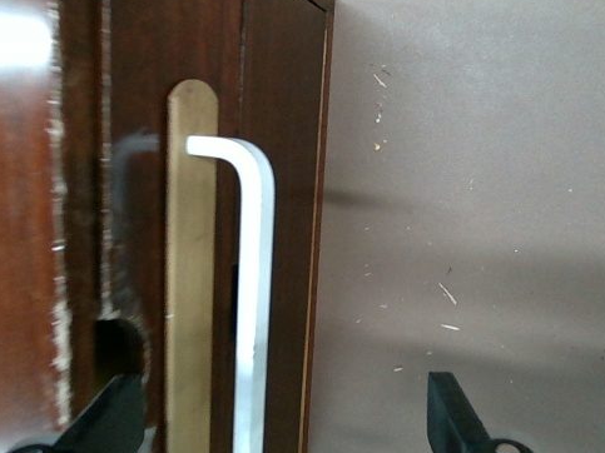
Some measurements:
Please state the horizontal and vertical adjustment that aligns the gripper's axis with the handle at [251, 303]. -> Left by 1.4 cm / up by 2.6 cm.
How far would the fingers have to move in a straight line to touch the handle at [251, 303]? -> 3.3 cm.
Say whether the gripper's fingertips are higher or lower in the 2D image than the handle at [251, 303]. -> Lower.
